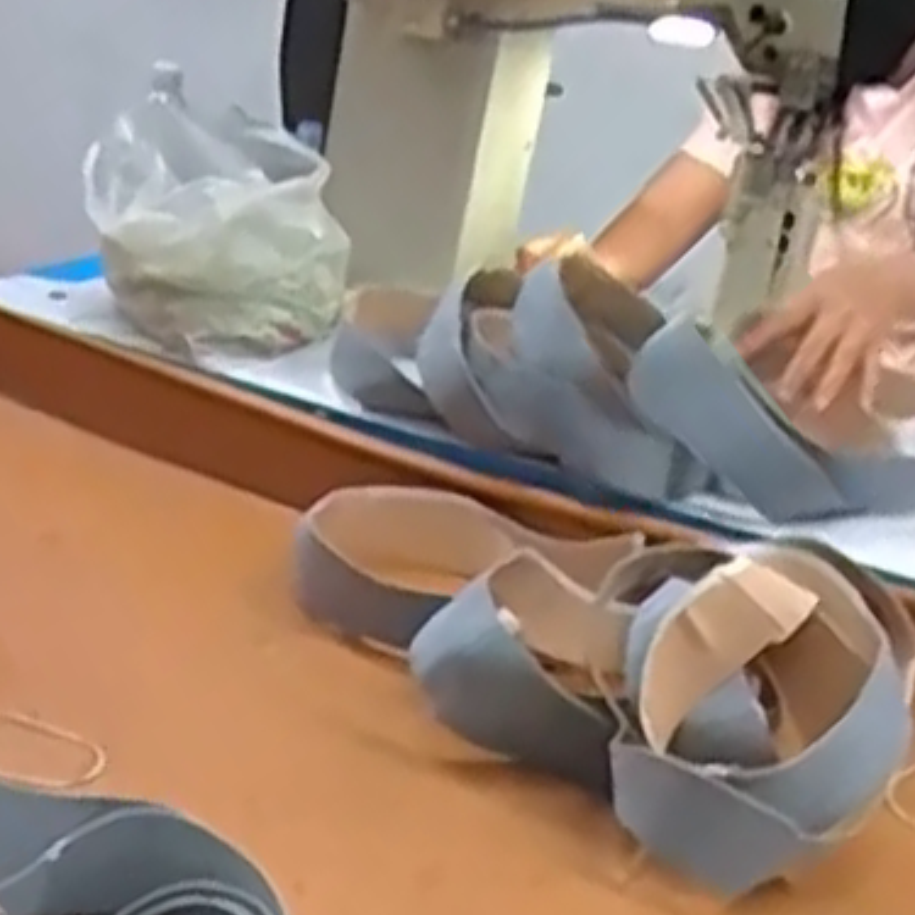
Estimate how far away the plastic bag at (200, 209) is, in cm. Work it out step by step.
Endpoints: (177, 67), (179, 352)
Actual size ≈ 24.5 cm
Apparent size = √((179 - 177)² + (352 - 67)²) = 285 px
Focal length ≈ 1480 px
Depth = focal length · actual size / apparent size = 1480 · 24.5 / 285 = 127.2 cm
